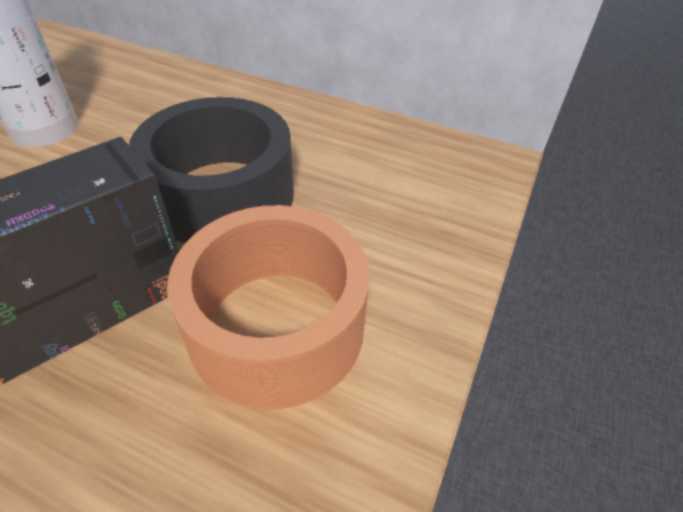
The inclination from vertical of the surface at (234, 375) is 0°.
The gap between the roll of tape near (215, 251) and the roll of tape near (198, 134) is 2.2 centimetres.
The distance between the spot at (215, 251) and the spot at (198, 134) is 13.0 centimetres.
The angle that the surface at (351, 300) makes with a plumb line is 90°.
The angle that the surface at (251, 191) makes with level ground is 90°.
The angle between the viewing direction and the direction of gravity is 42°.
